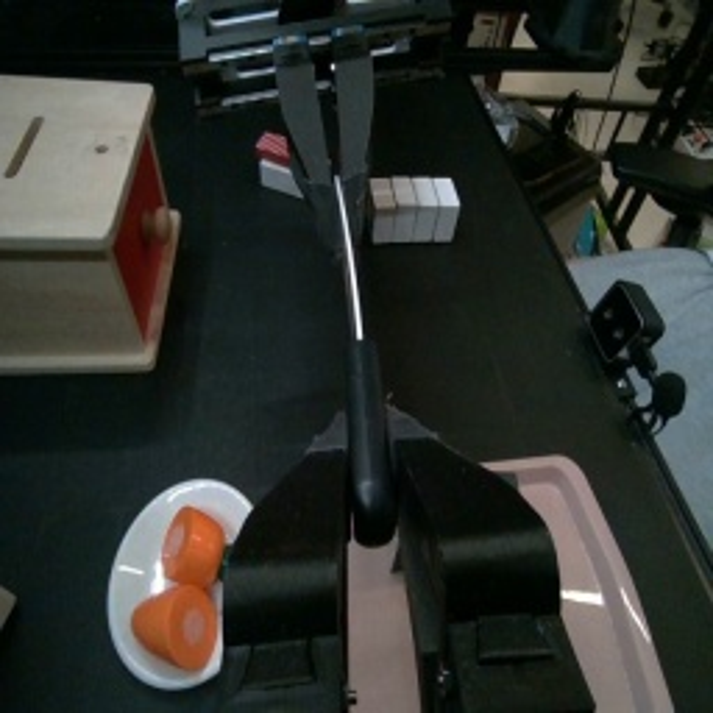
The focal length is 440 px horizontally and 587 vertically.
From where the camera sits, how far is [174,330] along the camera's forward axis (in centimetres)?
38.2

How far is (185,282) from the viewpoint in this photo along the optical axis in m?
0.410

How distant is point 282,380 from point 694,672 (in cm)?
33.5

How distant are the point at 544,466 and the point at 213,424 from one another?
0.860ft

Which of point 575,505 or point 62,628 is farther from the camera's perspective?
point 575,505

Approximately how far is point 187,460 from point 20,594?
0.375ft

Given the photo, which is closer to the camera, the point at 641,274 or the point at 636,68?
the point at 641,274

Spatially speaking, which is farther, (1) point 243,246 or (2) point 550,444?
(1) point 243,246

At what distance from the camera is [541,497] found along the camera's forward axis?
13.39 inches

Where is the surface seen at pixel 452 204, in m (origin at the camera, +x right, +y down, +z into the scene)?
(0.097, -0.120, 0.448)

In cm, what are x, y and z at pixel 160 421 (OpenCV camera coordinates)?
(-15.4, 3.6, 33.9)

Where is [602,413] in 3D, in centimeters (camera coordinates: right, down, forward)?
(22.0, 3.6, 39.0)

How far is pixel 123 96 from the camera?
34.9 centimetres

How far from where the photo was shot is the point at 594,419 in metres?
0.386

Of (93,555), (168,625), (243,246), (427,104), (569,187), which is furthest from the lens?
(569,187)

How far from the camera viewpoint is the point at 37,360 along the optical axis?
33.8 centimetres

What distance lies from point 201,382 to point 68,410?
10.0 centimetres

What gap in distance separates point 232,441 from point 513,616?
0.963ft

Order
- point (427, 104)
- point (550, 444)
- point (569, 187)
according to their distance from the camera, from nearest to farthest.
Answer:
point (550, 444) < point (427, 104) < point (569, 187)

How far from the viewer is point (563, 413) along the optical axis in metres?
0.384

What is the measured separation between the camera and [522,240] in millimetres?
495

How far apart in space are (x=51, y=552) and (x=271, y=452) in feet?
0.497

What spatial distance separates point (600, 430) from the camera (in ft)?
1.248
